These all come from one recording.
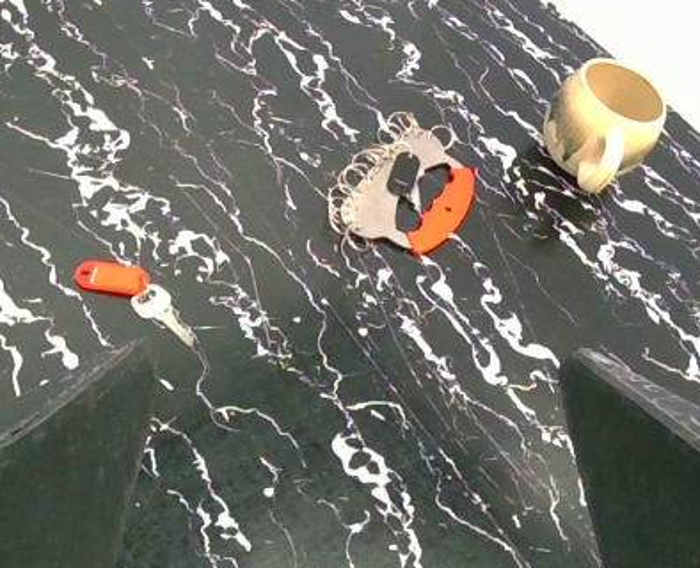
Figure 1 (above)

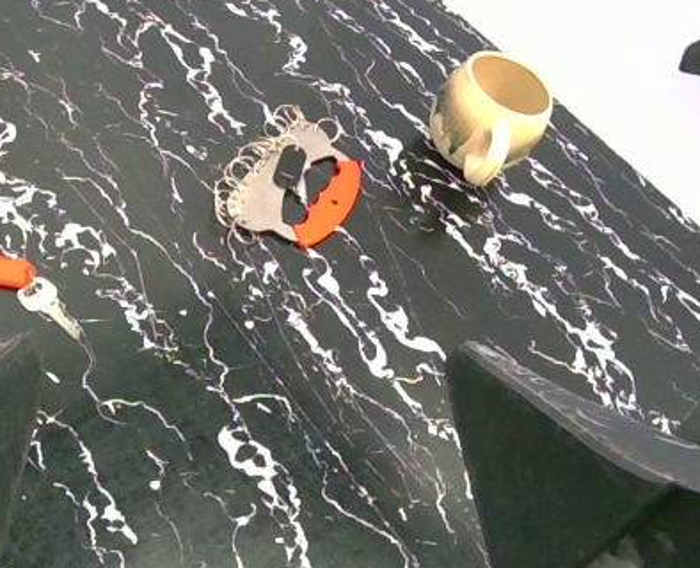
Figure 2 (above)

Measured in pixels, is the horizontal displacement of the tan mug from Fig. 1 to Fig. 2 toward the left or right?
left

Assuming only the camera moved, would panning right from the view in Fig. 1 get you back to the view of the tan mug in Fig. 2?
yes

